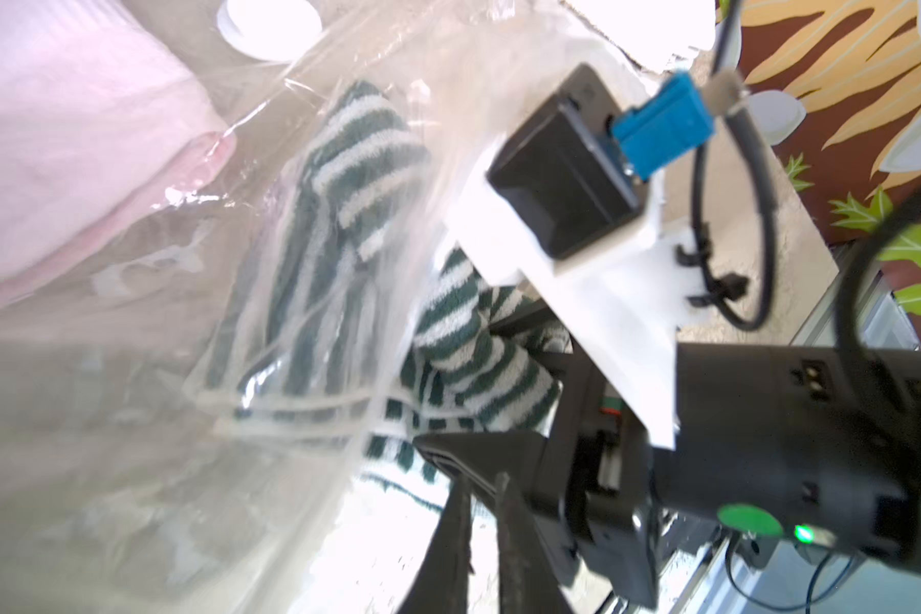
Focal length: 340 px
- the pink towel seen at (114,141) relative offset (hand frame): Left 20 cm / up 8 cm / forward 13 cm
